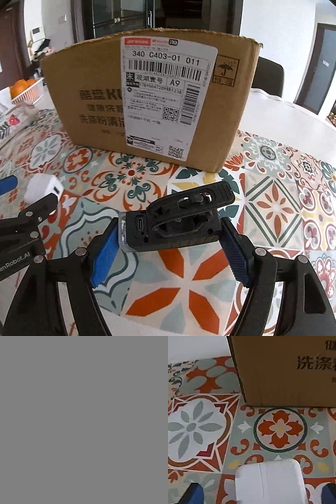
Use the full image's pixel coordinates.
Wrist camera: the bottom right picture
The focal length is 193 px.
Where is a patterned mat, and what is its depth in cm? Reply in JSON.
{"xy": [192, 430], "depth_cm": 19.4}
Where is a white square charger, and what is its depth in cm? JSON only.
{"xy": [271, 498], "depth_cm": 11.3}
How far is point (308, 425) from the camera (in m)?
0.181
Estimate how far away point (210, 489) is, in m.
0.152
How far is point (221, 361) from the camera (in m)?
0.273
